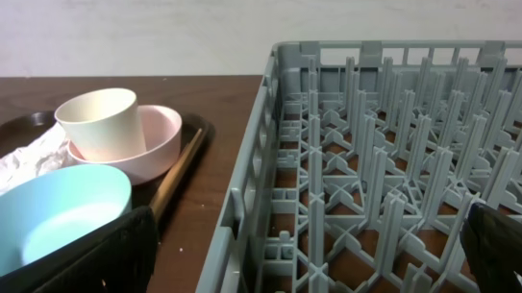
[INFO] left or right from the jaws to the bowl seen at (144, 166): left
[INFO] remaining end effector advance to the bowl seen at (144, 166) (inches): 8.0
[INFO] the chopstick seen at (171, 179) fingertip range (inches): 10.9
